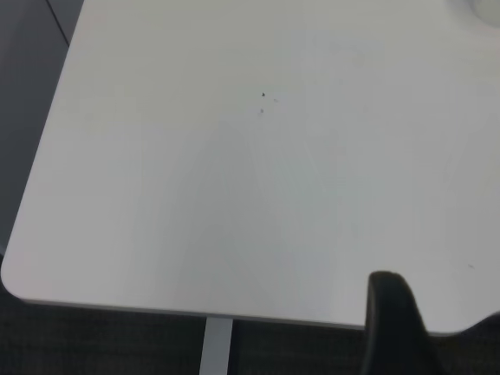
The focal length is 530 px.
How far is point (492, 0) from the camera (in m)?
0.568
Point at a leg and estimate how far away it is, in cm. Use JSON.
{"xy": [217, 356], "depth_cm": 122.1}
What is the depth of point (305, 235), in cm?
49.7
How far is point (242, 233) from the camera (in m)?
0.498
